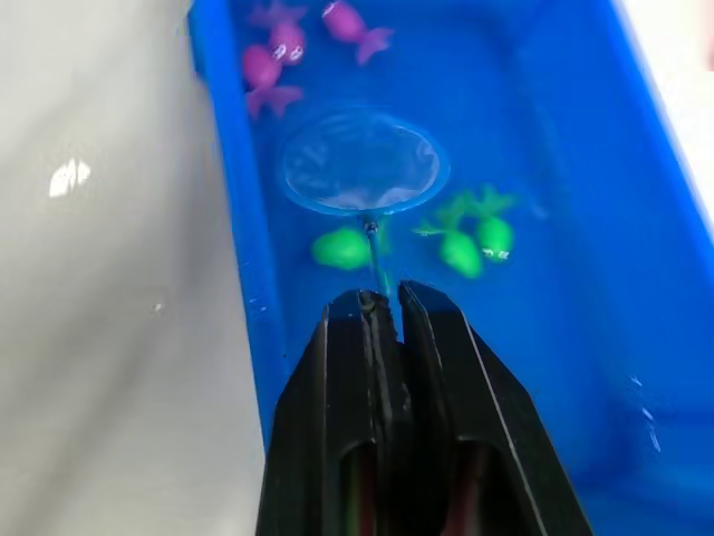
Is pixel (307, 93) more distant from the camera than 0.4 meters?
No

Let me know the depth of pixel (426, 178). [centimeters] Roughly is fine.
It's roughly 18 centimeters from the lens.

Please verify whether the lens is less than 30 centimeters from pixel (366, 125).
Yes

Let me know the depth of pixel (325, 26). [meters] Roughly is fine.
0.22 meters.

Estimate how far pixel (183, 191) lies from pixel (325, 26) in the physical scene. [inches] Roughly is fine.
I get 4 inches.

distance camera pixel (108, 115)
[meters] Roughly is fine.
About 0.20 meters.

